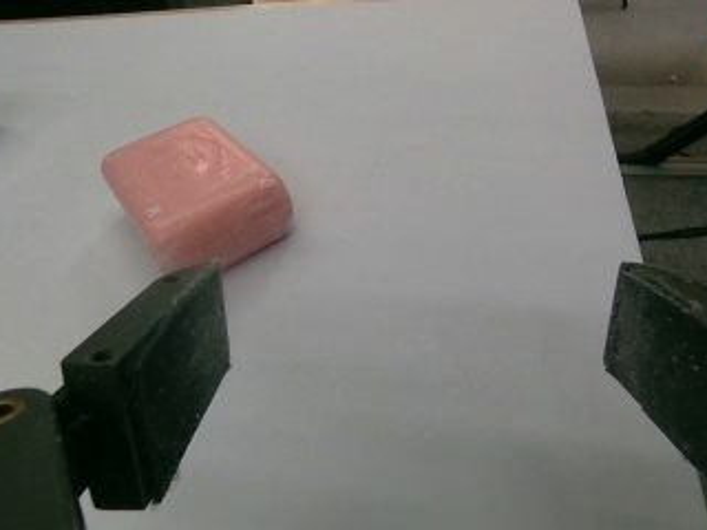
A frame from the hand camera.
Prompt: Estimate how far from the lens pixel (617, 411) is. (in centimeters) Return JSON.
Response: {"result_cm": 12.0}

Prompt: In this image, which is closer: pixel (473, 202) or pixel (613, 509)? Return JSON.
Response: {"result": "pixel (613, 509)"}

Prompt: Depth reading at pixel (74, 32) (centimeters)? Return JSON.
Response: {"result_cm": 47.4}

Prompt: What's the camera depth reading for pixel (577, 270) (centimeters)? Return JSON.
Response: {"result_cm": 15.5}

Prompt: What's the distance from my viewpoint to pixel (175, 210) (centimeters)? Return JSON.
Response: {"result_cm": 16.8}

